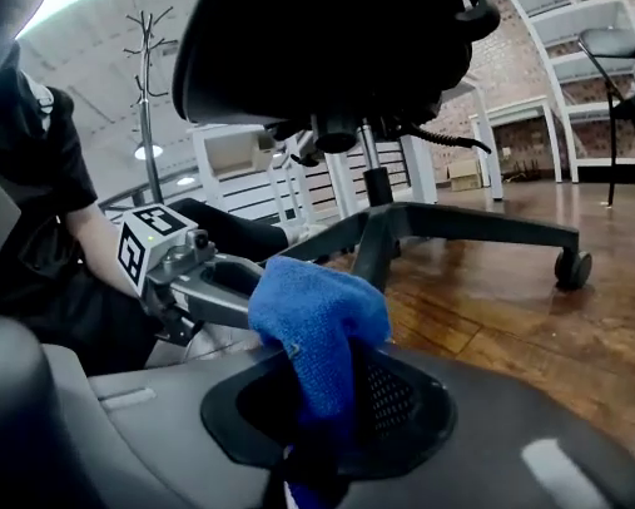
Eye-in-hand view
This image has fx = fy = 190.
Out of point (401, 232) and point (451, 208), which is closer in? point (451, 208)
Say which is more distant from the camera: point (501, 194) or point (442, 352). point (501, 194)
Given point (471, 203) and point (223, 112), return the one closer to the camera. point (223, 112)
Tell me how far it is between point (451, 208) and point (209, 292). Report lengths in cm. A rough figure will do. 35 cm
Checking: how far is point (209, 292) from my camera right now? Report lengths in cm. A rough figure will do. 16 cm
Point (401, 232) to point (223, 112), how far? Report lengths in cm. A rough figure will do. 40 cm
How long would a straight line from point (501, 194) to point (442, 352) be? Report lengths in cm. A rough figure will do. 120 cm
